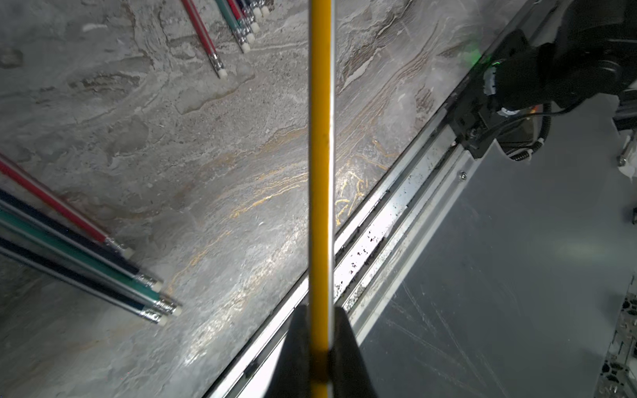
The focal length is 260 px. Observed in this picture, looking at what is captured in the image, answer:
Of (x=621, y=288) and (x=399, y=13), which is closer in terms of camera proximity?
(x=399, y=13)

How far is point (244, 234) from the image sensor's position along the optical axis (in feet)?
0.731

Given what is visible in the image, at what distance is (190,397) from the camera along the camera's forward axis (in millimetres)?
212

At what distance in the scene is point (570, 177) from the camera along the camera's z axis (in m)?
0.408

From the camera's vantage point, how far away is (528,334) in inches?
14.38

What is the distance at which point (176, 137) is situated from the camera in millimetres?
201

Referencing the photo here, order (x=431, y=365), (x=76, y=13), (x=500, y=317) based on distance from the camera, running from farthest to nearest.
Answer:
(x=500, y=317)
(x=431, y=365)
(x=76, y=13)

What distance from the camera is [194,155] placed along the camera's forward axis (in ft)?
0.678

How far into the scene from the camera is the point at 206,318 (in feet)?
0.704

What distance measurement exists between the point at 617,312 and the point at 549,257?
8.85 inches

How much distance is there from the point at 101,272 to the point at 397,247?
0.250 meters

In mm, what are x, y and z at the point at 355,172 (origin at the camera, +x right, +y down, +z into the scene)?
(37, -27, 263)

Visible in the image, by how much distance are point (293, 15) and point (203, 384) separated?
0.989 ft

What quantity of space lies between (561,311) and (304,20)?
1.683 ft

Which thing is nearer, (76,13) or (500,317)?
(76,13)

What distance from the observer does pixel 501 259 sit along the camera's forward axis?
0.344 m

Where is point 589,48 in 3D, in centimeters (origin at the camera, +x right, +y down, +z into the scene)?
(24.1, -12.5, 21.8)

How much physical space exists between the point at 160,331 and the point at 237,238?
8.0cm

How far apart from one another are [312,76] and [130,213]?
0.191 metres

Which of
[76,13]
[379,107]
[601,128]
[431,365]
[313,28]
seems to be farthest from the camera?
[601,128]

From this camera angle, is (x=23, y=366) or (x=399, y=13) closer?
(x=23, y=366)

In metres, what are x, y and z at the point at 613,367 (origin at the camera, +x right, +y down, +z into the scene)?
(0.483, 0.257, 0.444)

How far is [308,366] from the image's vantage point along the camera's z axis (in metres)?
0.074
